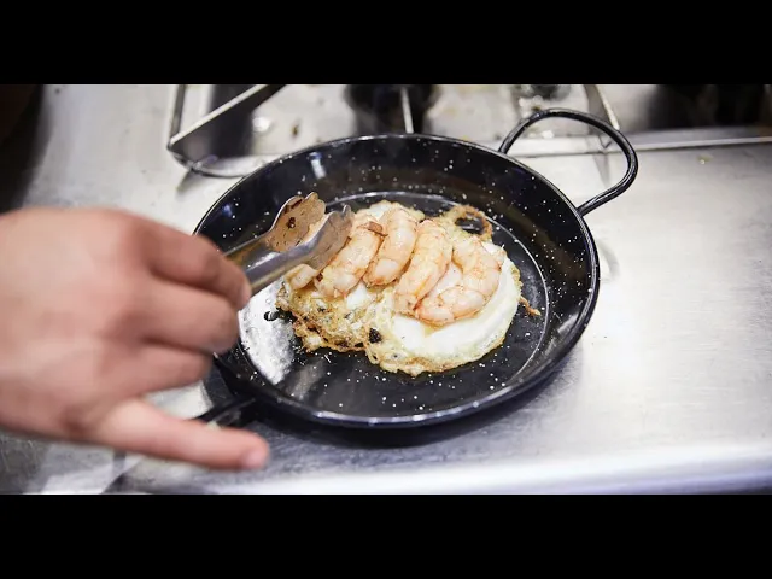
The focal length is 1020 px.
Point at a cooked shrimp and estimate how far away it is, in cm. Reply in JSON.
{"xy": [423, 265], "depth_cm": 52.3}
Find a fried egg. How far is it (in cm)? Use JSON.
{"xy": [399, 329], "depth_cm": 52.0}
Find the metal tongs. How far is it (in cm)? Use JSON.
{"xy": [293, 241], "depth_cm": 52.1}
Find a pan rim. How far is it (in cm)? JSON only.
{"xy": [468, 404], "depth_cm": 46.6}
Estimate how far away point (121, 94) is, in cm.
68.0
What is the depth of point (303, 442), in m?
0.495
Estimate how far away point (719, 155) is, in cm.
62.2
